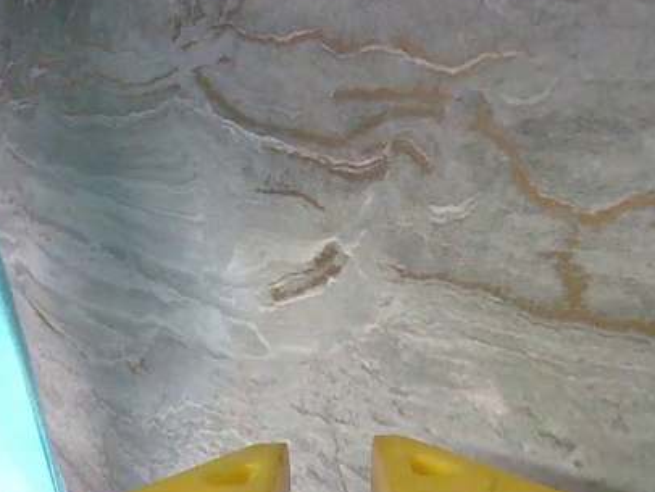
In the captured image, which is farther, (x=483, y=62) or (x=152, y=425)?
(x=152, y=425)

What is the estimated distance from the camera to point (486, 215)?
0.312ft

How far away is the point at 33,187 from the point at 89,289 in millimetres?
41

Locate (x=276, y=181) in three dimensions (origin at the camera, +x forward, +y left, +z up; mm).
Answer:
(124, 10, 13)

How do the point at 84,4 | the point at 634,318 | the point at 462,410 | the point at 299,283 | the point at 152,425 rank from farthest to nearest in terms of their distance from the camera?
the point at 152,425 → the point at 84,4 → the point at 299,283 → the point at 462,410 → the point at 634,318

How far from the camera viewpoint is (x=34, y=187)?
0.662 feet

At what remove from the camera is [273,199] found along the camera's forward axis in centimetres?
12.6

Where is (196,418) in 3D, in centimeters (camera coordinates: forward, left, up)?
(16.7, 3.5, -4.6)

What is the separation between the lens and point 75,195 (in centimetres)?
18.5

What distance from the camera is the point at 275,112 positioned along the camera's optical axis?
12.0cm

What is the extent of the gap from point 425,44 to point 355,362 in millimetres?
60

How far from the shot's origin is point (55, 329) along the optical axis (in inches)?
8.54

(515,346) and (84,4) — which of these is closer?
(515,346)

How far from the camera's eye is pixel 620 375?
0.09 metres

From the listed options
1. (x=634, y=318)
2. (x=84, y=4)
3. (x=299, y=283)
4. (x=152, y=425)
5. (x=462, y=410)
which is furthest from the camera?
(x=152, y=425)

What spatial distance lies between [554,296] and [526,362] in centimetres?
1.2

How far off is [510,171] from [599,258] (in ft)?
0.06

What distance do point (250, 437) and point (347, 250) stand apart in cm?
6.1

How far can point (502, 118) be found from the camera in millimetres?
90

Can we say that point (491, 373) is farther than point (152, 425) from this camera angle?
No

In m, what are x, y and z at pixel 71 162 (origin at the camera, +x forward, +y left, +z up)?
(0.181, 0.074, 0.024)

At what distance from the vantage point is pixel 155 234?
0.16 meters

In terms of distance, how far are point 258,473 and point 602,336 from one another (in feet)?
0.16
